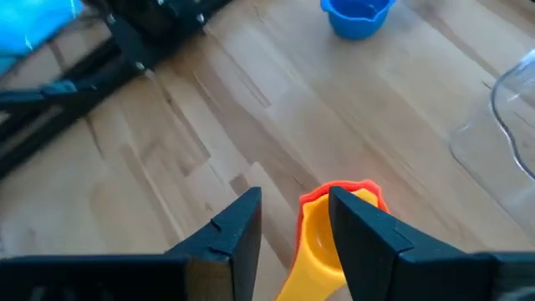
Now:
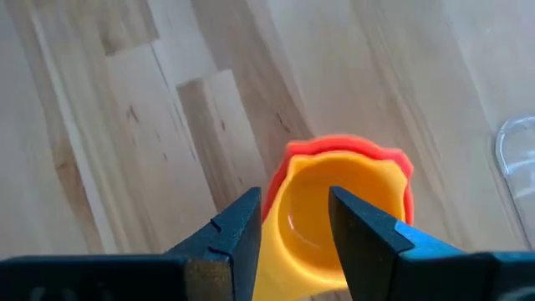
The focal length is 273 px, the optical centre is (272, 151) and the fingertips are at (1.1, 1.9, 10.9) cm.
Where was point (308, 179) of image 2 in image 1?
[321, 217]
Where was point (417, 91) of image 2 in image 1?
[383, 134]
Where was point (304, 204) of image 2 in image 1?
[325, 232]
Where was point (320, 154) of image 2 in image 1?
[319, 197]
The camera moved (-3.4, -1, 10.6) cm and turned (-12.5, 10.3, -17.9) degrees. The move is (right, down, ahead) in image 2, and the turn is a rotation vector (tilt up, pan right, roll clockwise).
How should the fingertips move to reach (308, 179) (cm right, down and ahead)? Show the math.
Match in image 1: (321, 217)
Lens distortion: small
With the camera's turn undone = (321, 217) rotated by (12.5, -10.3, 17.9) degrees = (259, 160)
Parallax in x = 259 - 308 = -49 px
Pixels from centre = 259 - 272 = -13 px
Depth = (focal length * move right - pixels from centre * move ahead) / parallax = (273 * (-3.4) - (-13) * 10.6) / (-49) = (-928.2 - (-137.8)) / (-49) = -790.4 / (-49) = 16.1 cm
Right of the camera = (x - centre x) * depth / focal length = (308 - 272) * 16.1 / 273 = 2.1 cm
Down from the camera = (y - centre y) * depth / focal length = (179 - 151) * 16.1 / 273 = 1.7 cm
From the fingertips = (right, down, depth) - fingertips = (2.1, 1.7, 16.1) - (1.1, 1.9, 10.9) = (1.0, -0.2, 5.2) cm
Between the fingers? no
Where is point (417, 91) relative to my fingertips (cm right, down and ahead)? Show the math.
Match in image 1: (383, 134)
Lens distortion: small
With the camera's turn undone = (383, 134) rotated by (12.5, -10.3, 17.9) degrees = (341, 103)
Parallax in x = 341 - 417 = -76 px
Pixels from centre = 341 - 272 = 69 px
Depth = (focal length * move right - pixels from centre * move ahead) / parallax = (273 * (-3.4) - 69 * 10.6) / (-76) = (-928.2 - 731.4) / (-76) = -1659.6 / (-76) = 21.8 cm
Right of the camera ≈ 11.7 cm
Down from the camera ≈ -4.9 cm
From the fingertips = (right, down, depth) - fingertips = (11.7, -4.9, 21.8) - (1.1, 1.9, 10.9) = (10.6, -6.8, 10.9) cm
Between the fingers? no
